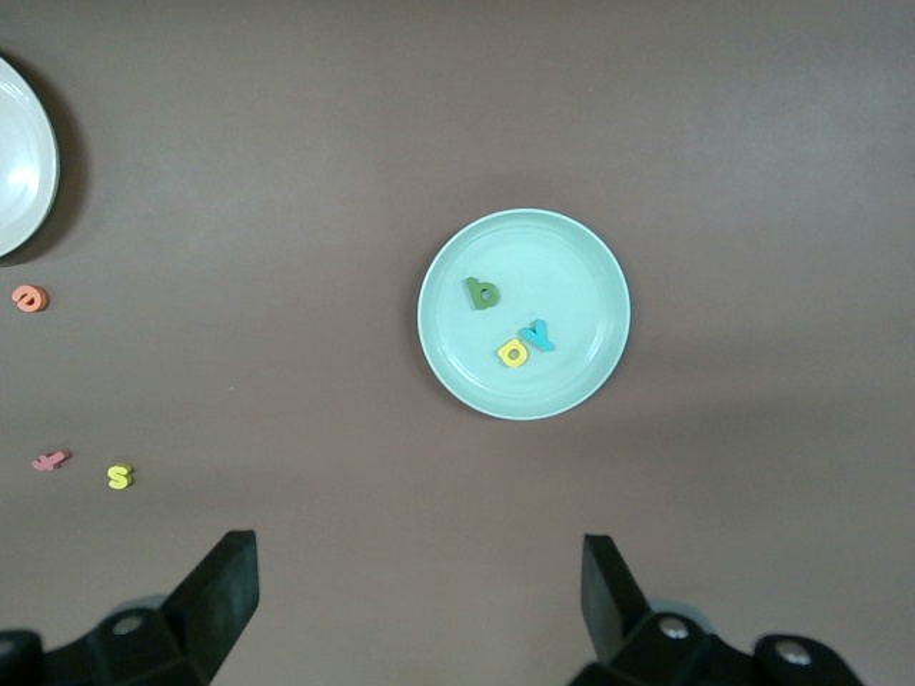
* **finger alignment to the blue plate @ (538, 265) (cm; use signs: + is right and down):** 9, -9
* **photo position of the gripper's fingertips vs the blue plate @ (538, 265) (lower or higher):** lower
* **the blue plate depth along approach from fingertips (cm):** 38
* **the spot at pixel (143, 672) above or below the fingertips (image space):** below
